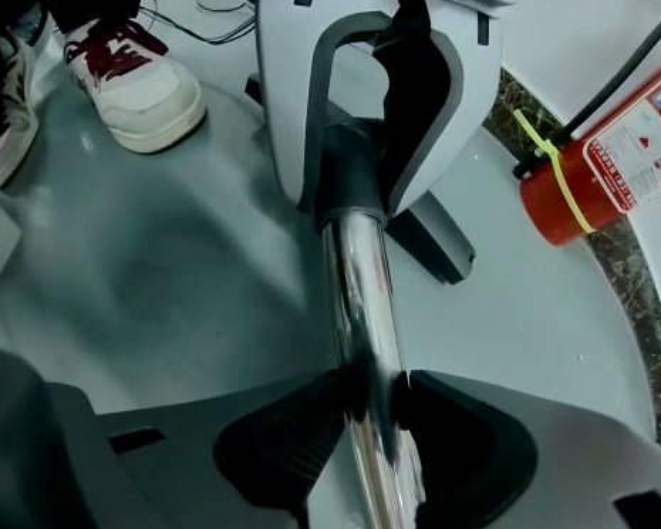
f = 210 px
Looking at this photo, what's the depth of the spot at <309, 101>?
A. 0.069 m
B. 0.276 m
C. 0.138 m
A
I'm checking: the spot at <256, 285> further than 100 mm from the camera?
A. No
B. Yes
B
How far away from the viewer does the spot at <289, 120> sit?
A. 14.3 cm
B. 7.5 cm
B
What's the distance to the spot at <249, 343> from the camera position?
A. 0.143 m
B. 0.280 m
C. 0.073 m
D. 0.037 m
A
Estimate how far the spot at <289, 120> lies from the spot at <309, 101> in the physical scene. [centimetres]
1.0 cm
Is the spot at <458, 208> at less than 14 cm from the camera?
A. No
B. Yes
A
